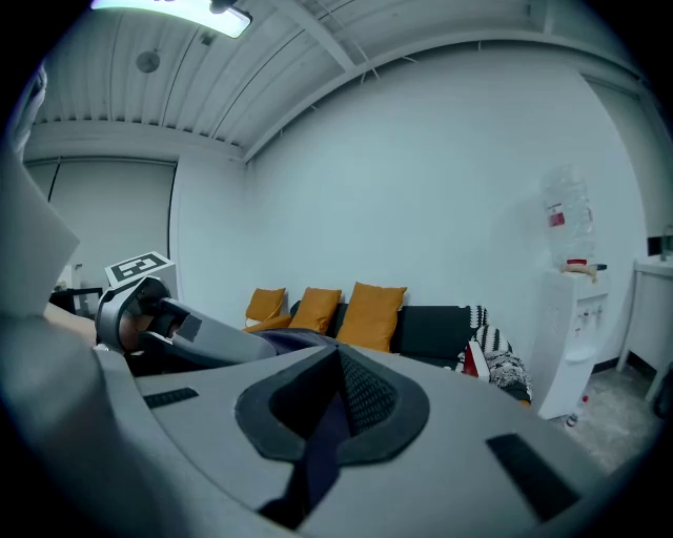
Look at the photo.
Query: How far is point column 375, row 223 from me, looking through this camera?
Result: About 113.4 cm
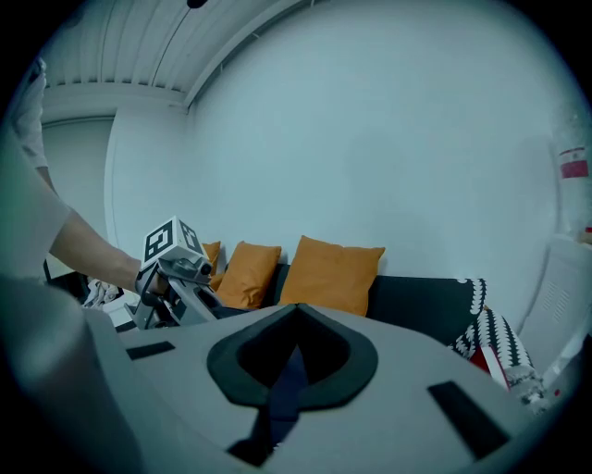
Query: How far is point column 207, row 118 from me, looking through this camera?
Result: About 113.3 cm
